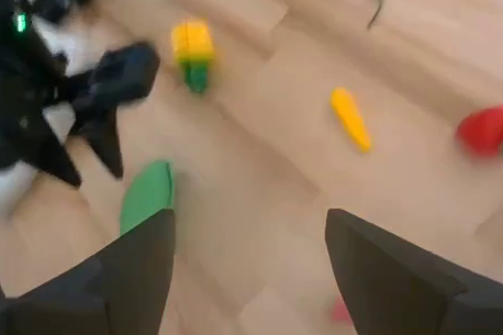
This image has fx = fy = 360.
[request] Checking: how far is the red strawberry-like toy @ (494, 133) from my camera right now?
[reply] 10.0 inches
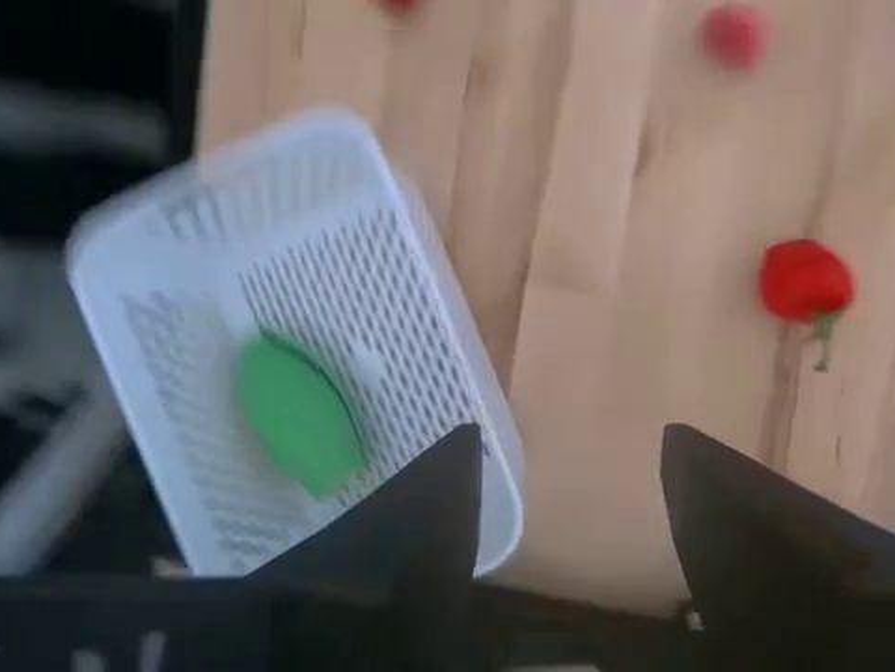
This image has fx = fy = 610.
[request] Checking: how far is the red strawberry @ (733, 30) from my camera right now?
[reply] 10.9 inches
